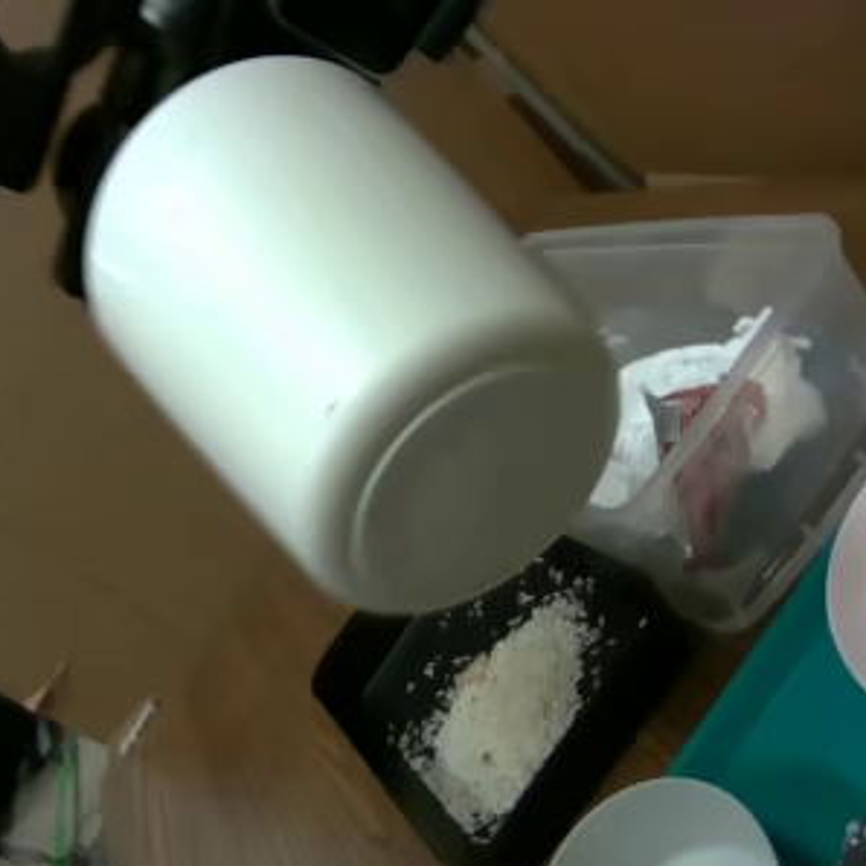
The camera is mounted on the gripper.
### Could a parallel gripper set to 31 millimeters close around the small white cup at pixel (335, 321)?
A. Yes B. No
B. No

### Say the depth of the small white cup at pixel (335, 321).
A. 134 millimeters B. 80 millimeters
A. 134 millimeters

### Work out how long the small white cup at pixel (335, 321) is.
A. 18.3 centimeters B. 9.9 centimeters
B. 9.9 centimeters

